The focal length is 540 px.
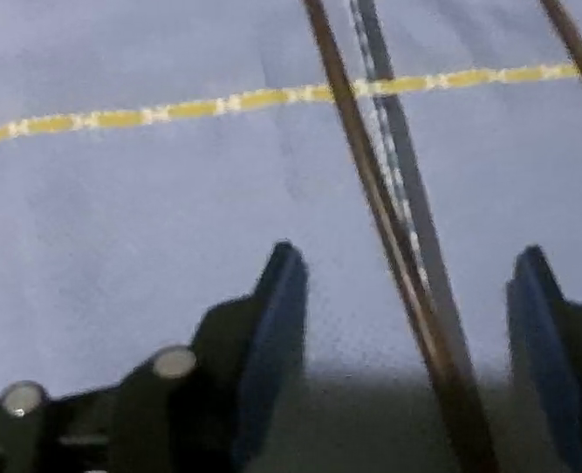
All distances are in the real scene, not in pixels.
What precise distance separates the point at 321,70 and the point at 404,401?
93 millimetres

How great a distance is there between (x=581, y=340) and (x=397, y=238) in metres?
0.060

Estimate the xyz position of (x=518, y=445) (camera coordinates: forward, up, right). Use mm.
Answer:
(119, -54, 53)

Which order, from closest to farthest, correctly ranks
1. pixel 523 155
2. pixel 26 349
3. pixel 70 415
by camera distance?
pixel 70 415 → pixel 26 349 → pixel 523 155

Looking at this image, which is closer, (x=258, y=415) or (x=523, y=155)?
(x=258, y=415)

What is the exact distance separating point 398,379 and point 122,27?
0.127m

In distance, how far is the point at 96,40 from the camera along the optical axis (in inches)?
5.93

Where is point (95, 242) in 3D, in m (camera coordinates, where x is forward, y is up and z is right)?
(0.131, -0.003, -0.050)

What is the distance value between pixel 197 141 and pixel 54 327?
6.2cm

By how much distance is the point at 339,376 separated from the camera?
0.407 feet

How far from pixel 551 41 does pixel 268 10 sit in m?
0.096

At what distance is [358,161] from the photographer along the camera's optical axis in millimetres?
141

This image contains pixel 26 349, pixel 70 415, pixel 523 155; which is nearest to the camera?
pixel 70 415

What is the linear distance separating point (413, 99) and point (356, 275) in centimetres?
5.5

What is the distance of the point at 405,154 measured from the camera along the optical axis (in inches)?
5.60

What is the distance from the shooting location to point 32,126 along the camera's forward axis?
140 mm

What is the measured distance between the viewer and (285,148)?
5.57 inches

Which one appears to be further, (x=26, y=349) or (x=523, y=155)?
(x=523, y=155)

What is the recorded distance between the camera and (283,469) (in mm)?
117

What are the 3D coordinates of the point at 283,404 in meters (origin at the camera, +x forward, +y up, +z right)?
(0.122, -0.039, -0.003)

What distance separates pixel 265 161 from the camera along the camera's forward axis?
0.460 feet

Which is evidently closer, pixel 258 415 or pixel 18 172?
pixel 258 415

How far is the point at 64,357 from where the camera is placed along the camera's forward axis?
0.399 ft
